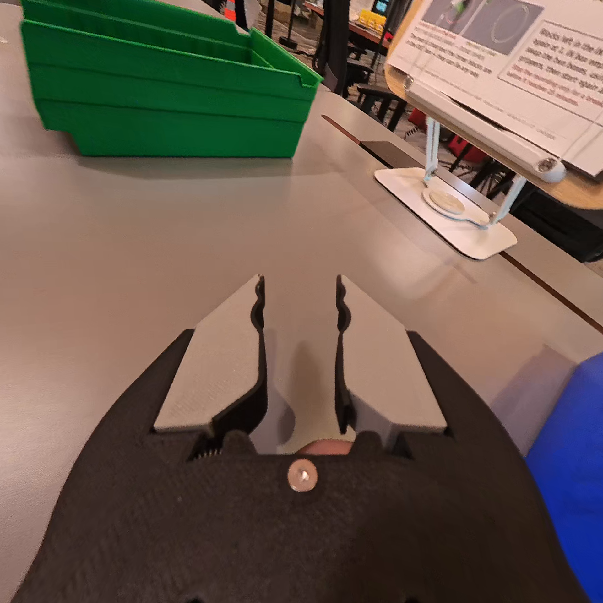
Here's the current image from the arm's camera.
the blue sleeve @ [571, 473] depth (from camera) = 14.1cm
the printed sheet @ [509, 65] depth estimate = 26.0cm
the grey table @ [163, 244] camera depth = 22.6cm
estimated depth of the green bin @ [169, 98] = 26.0cm
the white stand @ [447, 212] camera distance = 40.1cm
